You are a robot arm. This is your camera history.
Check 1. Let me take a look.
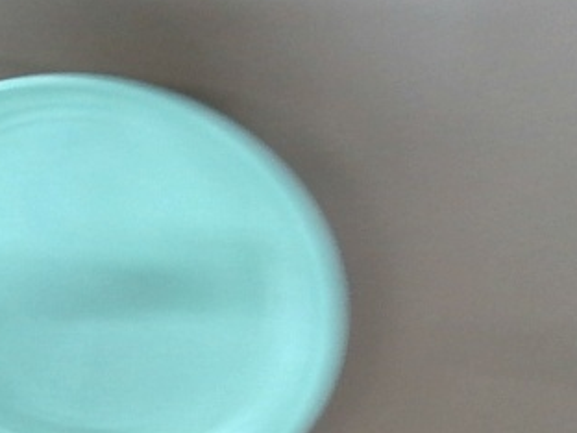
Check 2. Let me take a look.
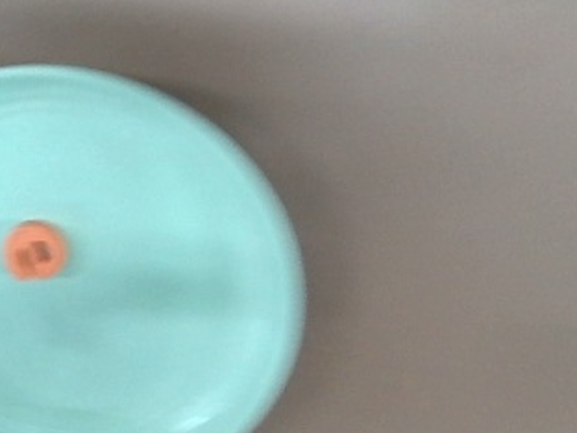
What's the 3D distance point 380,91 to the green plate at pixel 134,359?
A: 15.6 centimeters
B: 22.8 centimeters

A: 15.6 centimeters

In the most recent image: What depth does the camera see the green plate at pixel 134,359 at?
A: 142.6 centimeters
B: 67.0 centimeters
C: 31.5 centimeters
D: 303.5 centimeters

C: 31.5 centimeters

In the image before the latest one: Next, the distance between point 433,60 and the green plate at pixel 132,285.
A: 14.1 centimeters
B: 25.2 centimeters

A: 14.1 centimeters

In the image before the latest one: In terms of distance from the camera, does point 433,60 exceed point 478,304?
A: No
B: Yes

A: No

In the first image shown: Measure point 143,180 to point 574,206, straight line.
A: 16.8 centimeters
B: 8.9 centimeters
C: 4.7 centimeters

A: 16.8 centimeters

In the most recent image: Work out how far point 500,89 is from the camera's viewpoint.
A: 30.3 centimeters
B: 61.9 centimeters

A: 30.3 centimeters

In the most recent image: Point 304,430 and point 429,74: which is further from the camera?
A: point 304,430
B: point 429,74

A: point 304,430

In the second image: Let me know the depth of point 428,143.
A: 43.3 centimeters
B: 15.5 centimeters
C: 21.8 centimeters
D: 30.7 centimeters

D: 30.7 centimeters

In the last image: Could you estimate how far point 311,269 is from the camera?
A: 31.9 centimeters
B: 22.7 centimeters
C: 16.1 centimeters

A: 31.9 centimeters

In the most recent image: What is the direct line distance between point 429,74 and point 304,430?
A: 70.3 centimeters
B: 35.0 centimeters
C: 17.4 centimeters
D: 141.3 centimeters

C: 17.4 centimeters

